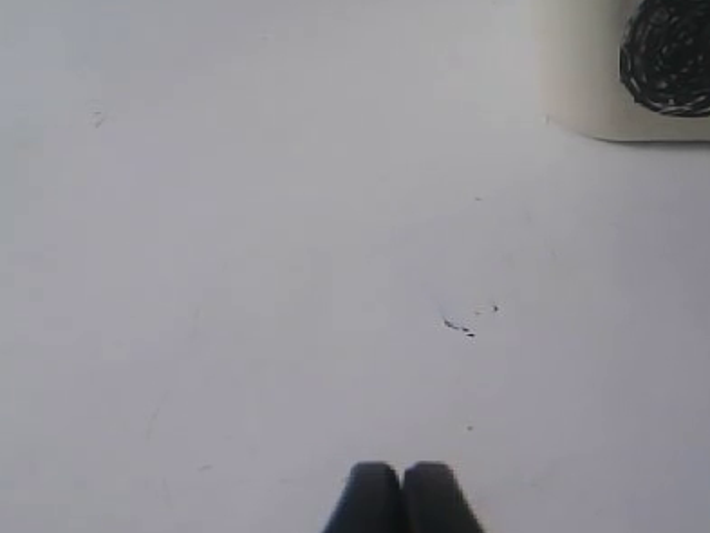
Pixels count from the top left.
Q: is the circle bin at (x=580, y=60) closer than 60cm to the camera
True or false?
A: true
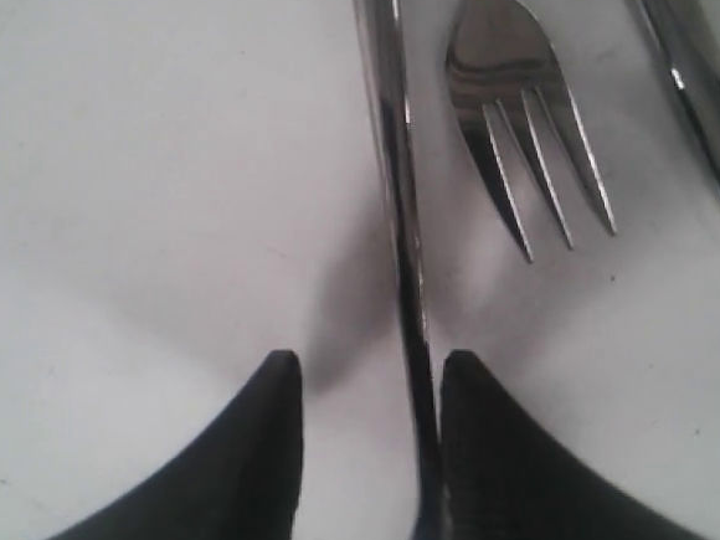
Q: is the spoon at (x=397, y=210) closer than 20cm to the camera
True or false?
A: true
